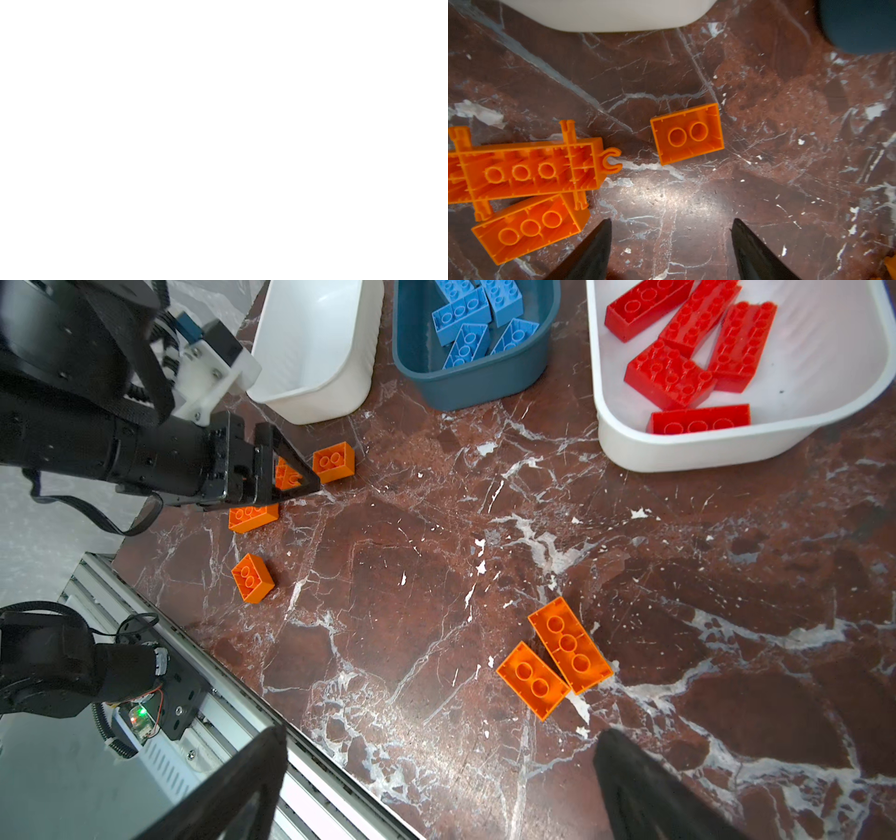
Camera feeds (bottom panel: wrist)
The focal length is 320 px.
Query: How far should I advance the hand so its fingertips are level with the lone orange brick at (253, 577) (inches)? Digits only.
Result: 10.7
